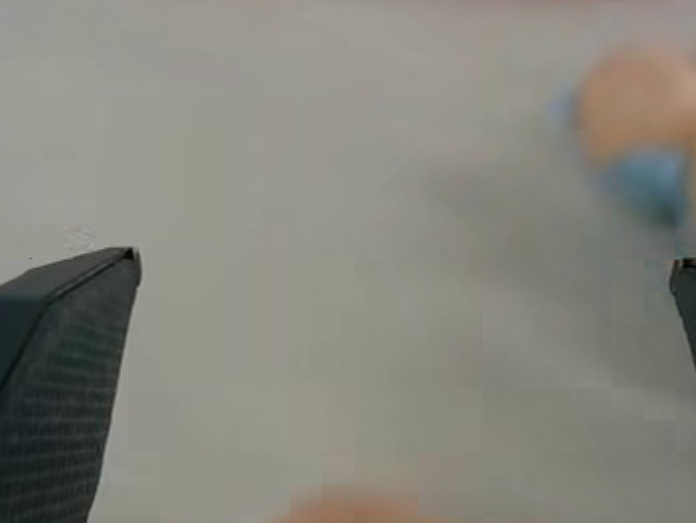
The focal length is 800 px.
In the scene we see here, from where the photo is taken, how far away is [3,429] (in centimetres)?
6.5

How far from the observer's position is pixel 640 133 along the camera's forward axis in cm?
22.4

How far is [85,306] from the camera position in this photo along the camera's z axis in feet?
0.28

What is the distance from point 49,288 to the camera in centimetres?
8.0

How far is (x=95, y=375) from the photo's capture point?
0.09m
